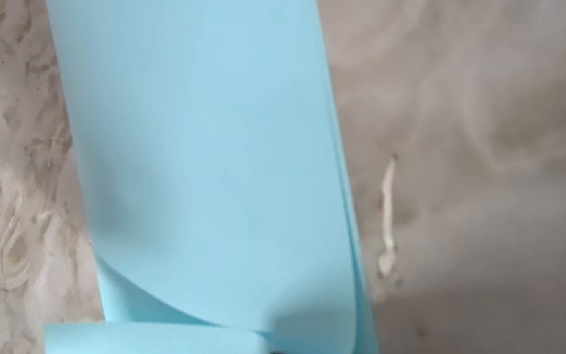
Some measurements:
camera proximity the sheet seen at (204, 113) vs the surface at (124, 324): The sheet seen at (204, 113)
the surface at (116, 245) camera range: 14.0 cm
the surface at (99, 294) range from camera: 15.3 cm
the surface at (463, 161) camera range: 6.9 cm
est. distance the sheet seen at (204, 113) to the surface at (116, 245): 5.9 cm
